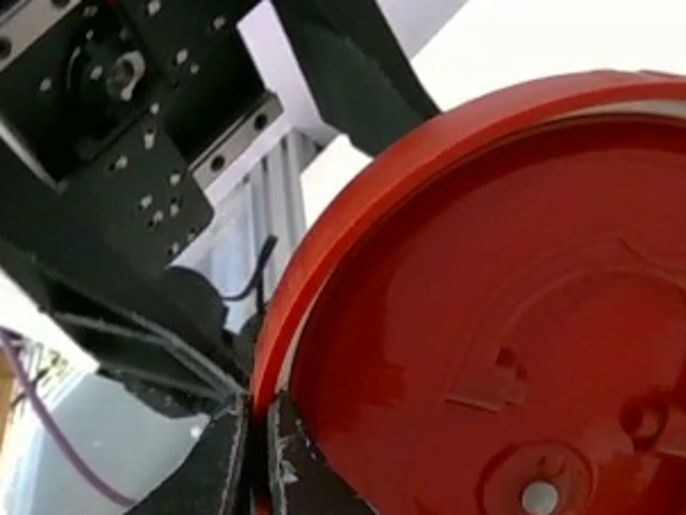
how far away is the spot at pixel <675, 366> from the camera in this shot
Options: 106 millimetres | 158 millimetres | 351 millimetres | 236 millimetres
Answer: 158 millimetres
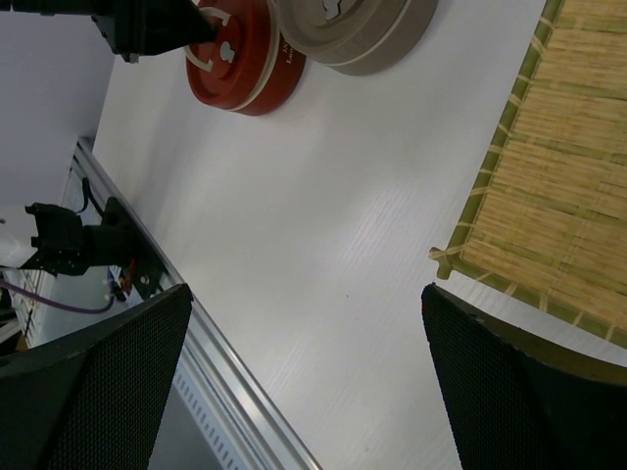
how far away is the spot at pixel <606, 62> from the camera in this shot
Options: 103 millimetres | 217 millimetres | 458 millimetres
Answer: 217 millimetres
